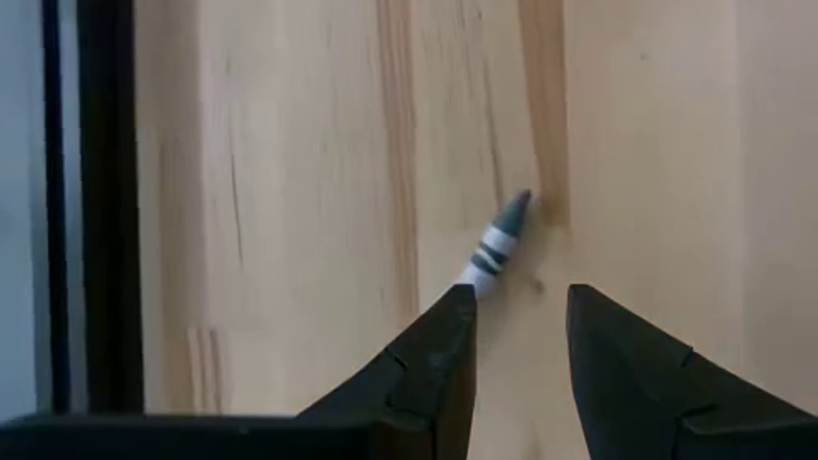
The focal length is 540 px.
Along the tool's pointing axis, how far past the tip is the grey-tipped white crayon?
About 3.6 cm.
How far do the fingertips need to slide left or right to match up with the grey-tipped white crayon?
0.9 cm left, approximately.
